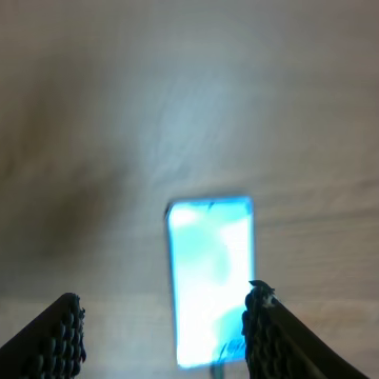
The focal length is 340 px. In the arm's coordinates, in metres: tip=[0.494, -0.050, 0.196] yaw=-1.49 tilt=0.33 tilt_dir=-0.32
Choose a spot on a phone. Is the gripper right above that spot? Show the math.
Phone: pixel (211, 279)
Going straight down, the gripper lands at: (120, 192)
Error right in the image ≈ 0.080 m
Error up in the image ≈ -0.078 m
Image right, in the arm's axes = (cos(yaw), sin(yaw)) = (cos(-1.49), sin(-1.49)) = (0.081, -0.997)
Image up, in the arm's axes = (-sin(yaw), cos(yaw)) = (0.997, 0.081)
Move = error right × image right + error up × image up = 0.080 × (0.081, -0.997) + (-0.078) × (0.997, 0.081) = (-0.071, -0.086) m
Goal = tip + move = (0.494, -0.050) + (-0.071, -0.086) = (0.423, -0.136) m
Distance to move = √((-0.071)² + (-0.086)²) = 0.112 m
Lined up (within 0.02 m)? 0.112 ≥ 0.02, so no
